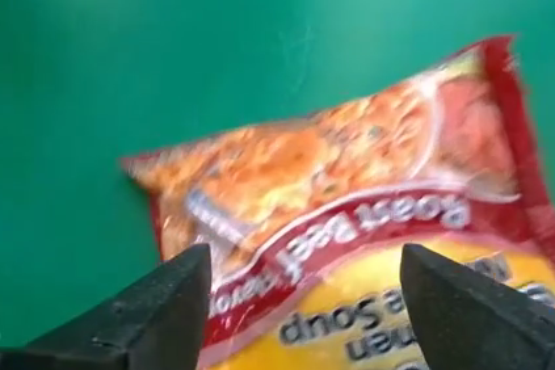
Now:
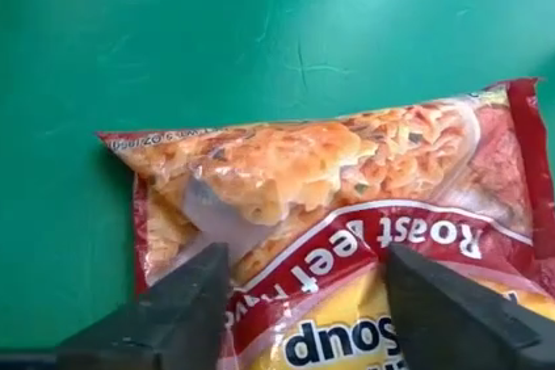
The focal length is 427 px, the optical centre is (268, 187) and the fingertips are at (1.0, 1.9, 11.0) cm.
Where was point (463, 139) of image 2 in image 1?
[426, 119]
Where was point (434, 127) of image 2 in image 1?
[394, 117]
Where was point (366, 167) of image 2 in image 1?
[333, 169]
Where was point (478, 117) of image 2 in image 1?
[442, 93]
